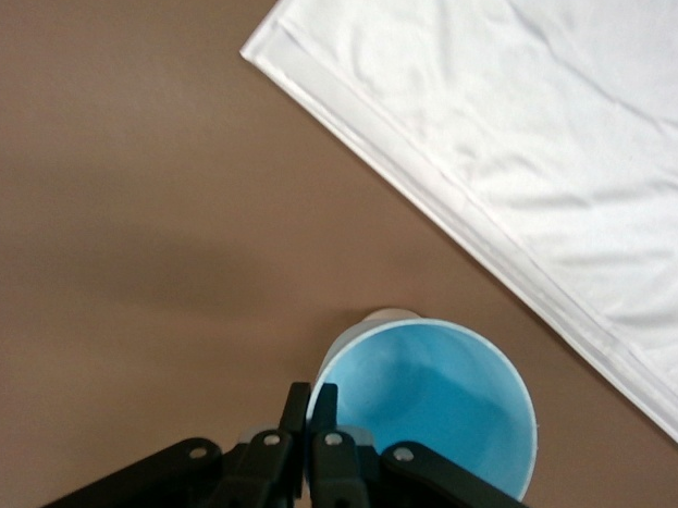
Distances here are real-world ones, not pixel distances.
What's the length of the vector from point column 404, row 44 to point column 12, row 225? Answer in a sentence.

Going straight from point column 404, row 44 to point column 12, row 225 covers 0.422 m.

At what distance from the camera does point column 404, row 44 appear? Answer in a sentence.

Point column 404, row 44 has a depth from the camera of 0.384 m.

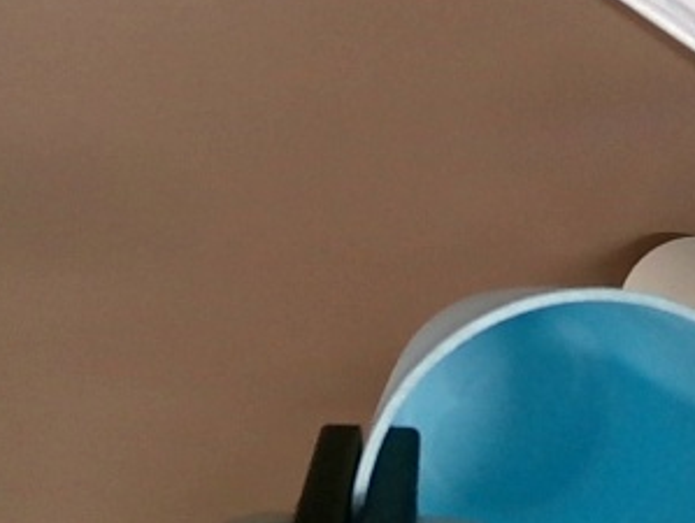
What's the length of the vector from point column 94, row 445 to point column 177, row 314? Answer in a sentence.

Going straight from point column 94, row 445 to point column 177, row 314 covers 0.108 m.

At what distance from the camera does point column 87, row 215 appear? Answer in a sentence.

Point column 87, row 215 has a depth from the camera of 0.562 m.

